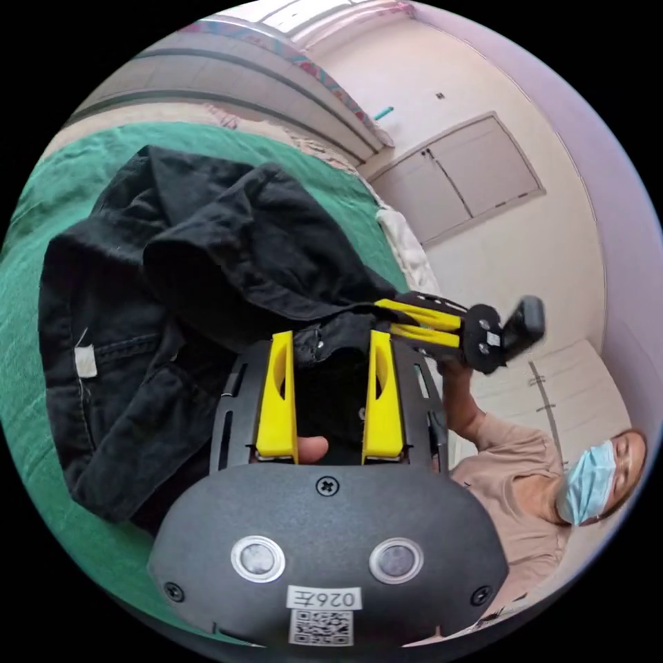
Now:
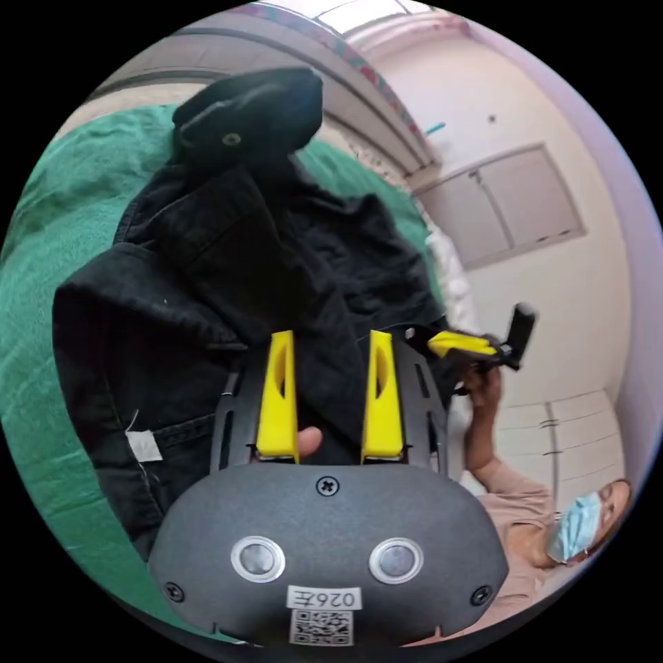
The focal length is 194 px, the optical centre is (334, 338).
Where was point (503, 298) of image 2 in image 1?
[466, 268]
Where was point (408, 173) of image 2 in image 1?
[362, 161]
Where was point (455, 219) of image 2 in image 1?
[412, 199]
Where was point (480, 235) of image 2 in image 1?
[439, 211]
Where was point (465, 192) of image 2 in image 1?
[420, 170]
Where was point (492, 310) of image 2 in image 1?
[456, 280]
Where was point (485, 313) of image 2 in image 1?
[455, 285]
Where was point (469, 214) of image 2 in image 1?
[425, 192]
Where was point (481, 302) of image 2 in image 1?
[449, 276]
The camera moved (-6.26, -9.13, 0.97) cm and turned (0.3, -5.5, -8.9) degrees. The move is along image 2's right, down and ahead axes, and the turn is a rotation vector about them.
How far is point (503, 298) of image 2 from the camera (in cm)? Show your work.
Match in image 1: (466, 268)
Lens distortion: too large to triangulate
Depth by eye: about 195.5 cm
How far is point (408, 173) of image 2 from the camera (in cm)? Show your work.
Match in image 1: (362, 161)
Lens distortion: too large to triangulate
Depth by eye: about 191.8 cm
